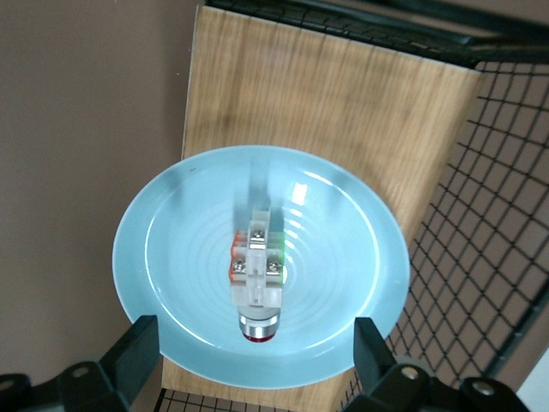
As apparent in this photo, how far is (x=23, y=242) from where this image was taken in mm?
408

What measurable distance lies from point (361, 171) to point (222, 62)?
9.9cm

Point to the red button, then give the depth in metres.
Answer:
(256, 275), 0.182 metres

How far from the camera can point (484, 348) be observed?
455 mm

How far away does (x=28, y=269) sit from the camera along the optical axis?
425 millimetres

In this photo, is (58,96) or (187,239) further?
(58,96)

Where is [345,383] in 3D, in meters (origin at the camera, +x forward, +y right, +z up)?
(0.274, 0.056, -0.144)

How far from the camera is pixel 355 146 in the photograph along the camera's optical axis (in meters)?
0.19

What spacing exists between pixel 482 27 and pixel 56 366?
63.4 cm

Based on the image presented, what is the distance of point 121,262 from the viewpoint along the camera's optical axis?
0.675ft

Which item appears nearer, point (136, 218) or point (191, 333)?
point (136, 218)

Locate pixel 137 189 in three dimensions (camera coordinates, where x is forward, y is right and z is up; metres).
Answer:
(0.373, -0.157, 0.023)

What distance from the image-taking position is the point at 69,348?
0.48m

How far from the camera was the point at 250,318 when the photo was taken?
20.0cm

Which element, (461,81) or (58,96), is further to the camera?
(58,96)

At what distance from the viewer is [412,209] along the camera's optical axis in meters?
0.21

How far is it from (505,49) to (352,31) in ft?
0.24

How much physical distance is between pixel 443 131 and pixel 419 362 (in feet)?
0.40
